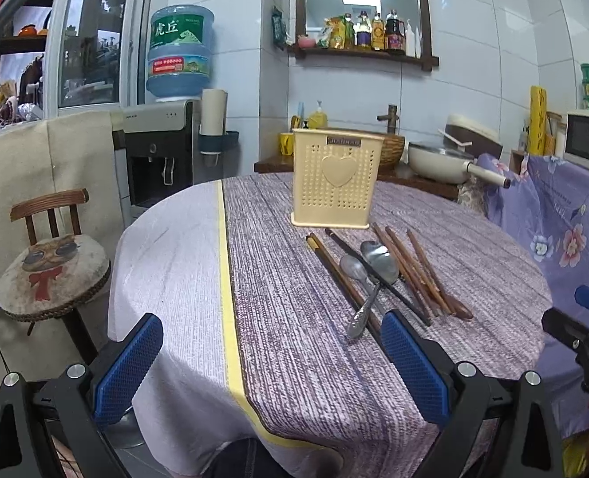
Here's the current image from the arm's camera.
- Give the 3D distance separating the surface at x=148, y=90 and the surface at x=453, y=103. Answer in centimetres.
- 142.5 cm
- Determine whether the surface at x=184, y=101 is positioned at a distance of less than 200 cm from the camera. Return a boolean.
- true
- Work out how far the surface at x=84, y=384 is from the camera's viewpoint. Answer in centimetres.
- 5.4 cm
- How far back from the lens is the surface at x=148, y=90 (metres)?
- 0.826 m
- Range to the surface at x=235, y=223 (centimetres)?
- 44.3 cm
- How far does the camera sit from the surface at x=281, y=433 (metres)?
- 0.161 m
